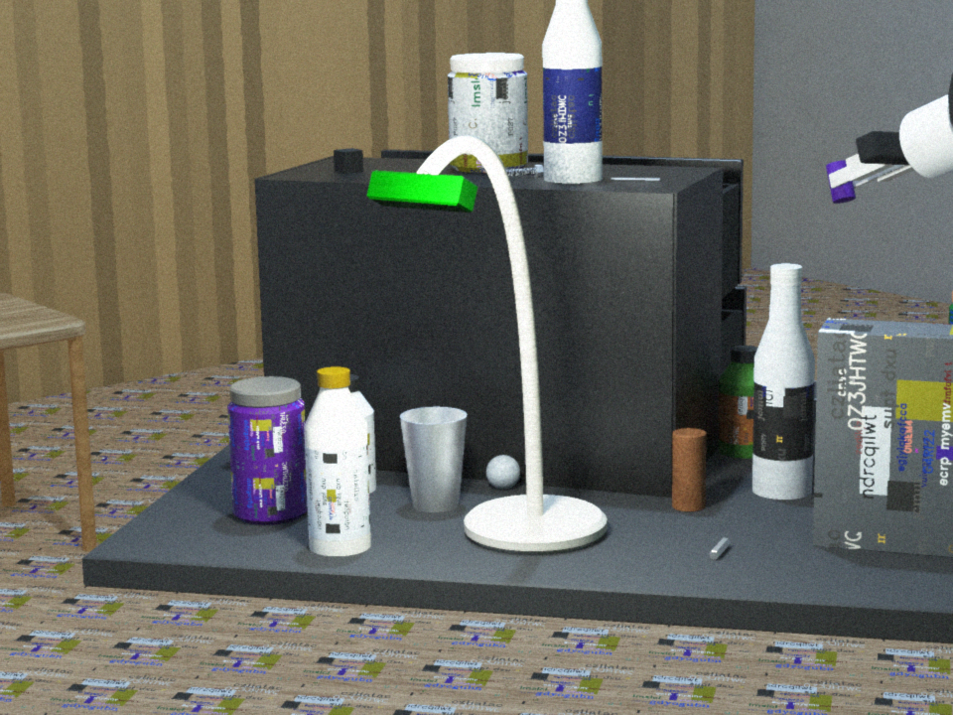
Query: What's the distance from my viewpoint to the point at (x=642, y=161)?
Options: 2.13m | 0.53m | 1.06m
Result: 2.13m
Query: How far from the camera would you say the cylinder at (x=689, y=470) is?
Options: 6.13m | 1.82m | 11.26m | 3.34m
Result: 1.82m
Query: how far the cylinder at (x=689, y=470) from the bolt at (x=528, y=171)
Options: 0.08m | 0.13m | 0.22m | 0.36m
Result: 0.36m
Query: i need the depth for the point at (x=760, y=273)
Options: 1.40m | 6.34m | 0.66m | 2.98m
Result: 6.34m
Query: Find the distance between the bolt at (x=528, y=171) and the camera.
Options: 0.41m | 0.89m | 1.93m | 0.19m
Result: 1.93m
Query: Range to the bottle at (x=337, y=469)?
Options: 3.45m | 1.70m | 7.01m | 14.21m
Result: 1.70m
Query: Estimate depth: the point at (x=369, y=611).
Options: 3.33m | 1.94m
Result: 3.33m
